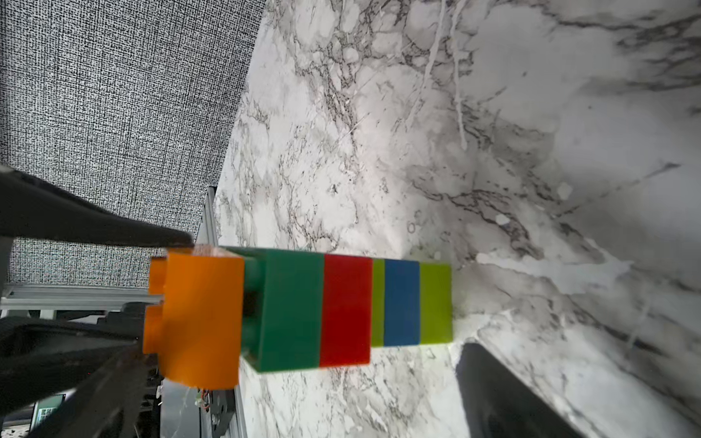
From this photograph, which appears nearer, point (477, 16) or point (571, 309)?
point (571, 309)

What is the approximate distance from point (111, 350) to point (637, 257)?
0.546 feet

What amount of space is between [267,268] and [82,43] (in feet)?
1.95

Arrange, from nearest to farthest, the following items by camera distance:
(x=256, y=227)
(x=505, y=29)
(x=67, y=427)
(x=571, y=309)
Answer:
(x=67, y=427) → (x=571, y=309) → (x=505, y=29) → (x=256, y=227)

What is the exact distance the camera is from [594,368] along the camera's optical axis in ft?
0.39

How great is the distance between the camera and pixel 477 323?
14.9 cm

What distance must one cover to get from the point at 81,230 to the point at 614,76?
0.17 m

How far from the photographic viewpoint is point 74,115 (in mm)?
495

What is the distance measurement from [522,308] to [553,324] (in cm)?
1.0

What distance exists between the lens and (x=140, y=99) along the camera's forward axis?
1.719 feet

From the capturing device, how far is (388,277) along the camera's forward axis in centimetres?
13.6

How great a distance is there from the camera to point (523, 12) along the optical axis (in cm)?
14.2

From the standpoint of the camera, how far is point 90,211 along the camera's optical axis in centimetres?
9.1

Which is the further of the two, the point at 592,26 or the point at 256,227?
the point at 256,227

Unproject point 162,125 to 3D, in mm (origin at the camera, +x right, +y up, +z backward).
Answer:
(-360, 167, -565)

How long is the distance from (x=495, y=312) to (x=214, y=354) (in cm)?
10.7

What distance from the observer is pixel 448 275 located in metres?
0.16

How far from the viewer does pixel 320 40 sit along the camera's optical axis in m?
0.29

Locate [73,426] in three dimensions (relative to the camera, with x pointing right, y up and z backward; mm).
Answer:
(-58, -40, -64)

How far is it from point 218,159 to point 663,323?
66.9cm

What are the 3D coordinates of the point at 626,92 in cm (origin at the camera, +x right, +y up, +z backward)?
(8.4, 3.8, -11.4)

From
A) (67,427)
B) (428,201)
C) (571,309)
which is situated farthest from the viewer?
(428,201)

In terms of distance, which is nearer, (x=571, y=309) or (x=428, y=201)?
(x=571, y=309)
